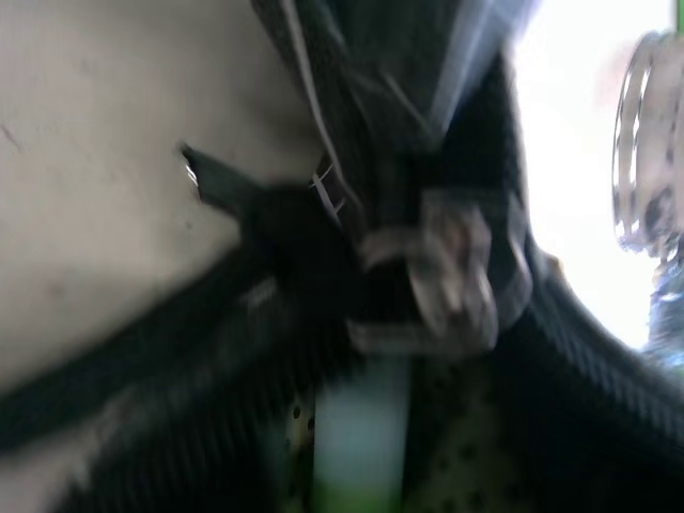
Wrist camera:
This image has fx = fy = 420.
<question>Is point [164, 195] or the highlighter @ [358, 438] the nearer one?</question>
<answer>The highlighter @ [358, 438].</answer>
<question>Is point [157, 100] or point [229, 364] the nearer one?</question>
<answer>Point [229, 364].</answer>
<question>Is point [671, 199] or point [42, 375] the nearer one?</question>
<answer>Point [42, 375].</answer>
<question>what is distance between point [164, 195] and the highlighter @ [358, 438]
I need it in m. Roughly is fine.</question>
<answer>Around 0.07 m.</answer>
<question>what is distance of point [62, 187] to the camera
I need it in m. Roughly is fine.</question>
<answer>Around 0.09 m.</answer>
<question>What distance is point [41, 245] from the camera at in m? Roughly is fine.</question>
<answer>Around 0.09 m.</answer>
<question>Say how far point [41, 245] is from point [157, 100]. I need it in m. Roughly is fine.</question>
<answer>Around 0.04 m.</answer>
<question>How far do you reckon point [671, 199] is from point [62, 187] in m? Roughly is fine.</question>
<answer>Around 0.37 m.</answer>
